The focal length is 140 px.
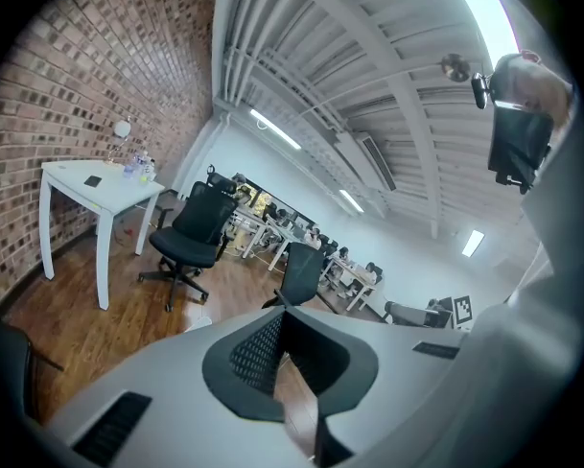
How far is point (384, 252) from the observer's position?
4.150 metres

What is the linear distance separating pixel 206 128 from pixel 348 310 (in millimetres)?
5551

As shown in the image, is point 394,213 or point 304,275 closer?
point 304,275

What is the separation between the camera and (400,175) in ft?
8.446

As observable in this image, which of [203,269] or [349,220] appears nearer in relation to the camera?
[203,269]

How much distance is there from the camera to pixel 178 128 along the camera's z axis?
1598 mm

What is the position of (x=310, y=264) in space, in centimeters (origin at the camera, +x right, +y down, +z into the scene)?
(15.0, 24.8, 117.4)

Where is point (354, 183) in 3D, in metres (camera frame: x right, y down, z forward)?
(1.923, -1.534, 4.149)

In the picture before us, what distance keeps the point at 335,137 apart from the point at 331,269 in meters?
3.290

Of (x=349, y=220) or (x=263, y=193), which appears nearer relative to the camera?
(x=263, y=193)

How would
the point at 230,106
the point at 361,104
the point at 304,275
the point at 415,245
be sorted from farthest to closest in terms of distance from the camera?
the point at 415,245 > the point at 230,106 > the point at 361,104 > the point at 304,275

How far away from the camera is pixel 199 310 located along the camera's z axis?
105.5cm

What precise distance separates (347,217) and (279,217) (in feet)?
10.701

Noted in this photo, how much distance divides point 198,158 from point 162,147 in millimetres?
1492

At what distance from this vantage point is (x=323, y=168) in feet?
14.292

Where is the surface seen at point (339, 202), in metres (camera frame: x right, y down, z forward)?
(1.703, -1.099, 4.965)

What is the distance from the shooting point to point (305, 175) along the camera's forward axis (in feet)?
15.015

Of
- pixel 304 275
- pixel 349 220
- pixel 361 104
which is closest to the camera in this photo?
pixel 304 275

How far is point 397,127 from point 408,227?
10.999 feet

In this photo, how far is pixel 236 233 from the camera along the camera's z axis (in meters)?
3.478

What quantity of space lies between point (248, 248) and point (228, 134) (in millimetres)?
3014

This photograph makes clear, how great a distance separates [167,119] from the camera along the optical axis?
1152 millimetres

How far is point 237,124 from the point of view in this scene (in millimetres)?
3076
